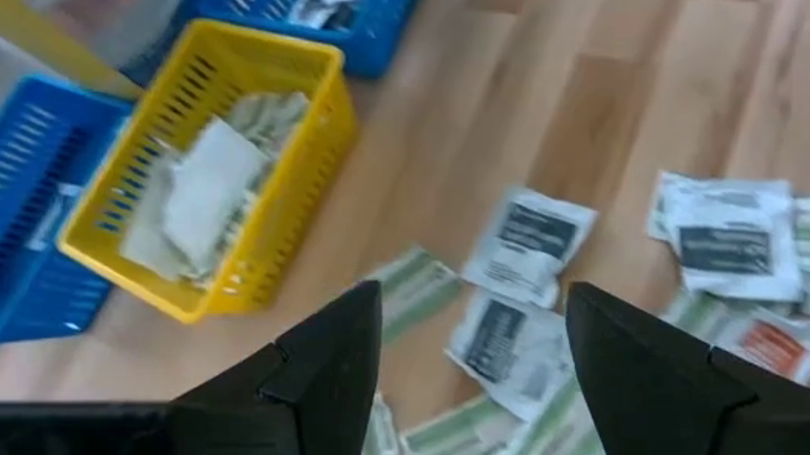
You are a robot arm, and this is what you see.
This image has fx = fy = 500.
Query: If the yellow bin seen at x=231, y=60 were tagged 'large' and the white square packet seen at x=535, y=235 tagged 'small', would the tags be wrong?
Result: no
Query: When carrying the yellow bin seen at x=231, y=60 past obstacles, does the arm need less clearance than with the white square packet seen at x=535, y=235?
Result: no
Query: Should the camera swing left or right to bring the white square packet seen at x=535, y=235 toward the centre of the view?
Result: right
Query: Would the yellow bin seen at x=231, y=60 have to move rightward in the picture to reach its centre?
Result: yes
